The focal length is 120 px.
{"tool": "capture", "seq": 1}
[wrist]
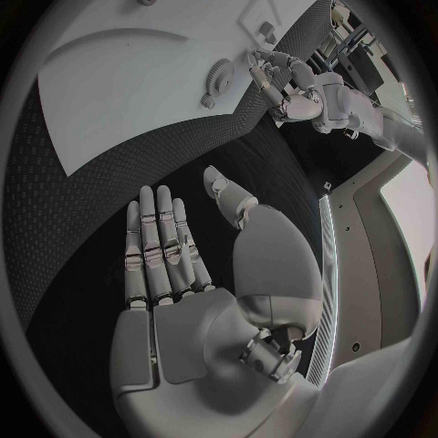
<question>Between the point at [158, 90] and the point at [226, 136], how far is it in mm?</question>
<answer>361 mm</answer>
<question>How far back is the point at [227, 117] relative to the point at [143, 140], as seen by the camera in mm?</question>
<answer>160 mm</answer>
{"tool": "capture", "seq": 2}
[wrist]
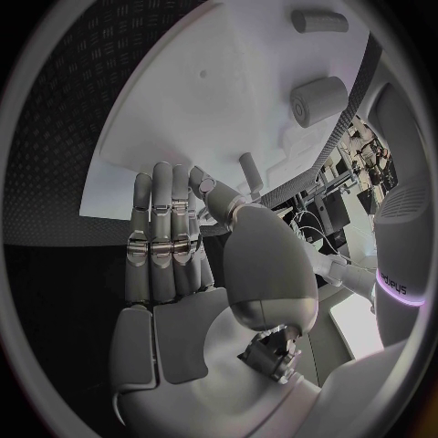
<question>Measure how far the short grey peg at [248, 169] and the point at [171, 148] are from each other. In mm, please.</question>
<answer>82 mm</answer>
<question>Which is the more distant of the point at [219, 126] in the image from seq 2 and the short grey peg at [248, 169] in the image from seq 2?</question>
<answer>the short grey peg at [248, 169] in the image from seq 2</answer>
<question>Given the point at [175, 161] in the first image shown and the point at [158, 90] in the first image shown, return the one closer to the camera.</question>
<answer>the point at [158, 90] in the first image shown</answer>
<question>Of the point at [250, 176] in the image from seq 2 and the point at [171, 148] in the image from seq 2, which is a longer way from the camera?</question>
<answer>the point at [250, 176] in the image from seq 2</answer>
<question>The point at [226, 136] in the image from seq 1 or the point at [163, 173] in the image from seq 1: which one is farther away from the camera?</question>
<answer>the point at [226, 136] in the image from seq 1</answer>
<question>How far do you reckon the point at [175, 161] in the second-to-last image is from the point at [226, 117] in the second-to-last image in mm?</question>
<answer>189 mm</answer>
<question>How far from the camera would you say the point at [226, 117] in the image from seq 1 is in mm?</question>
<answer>317 mm</answer>
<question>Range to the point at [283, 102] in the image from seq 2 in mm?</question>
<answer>92 mm</answer>
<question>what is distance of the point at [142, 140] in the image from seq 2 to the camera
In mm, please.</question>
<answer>73 mm</answer>
